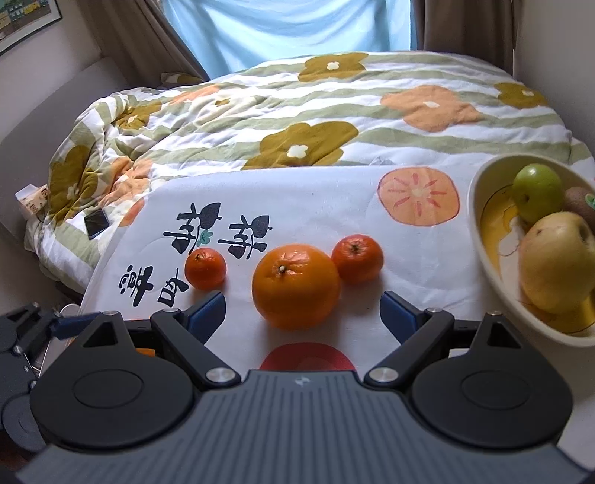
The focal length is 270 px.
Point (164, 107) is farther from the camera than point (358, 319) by 31.9 in.
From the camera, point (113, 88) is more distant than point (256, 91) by 8.2 in.
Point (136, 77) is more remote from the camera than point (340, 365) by 44.4 in.
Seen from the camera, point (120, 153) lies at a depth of 33.2 in.
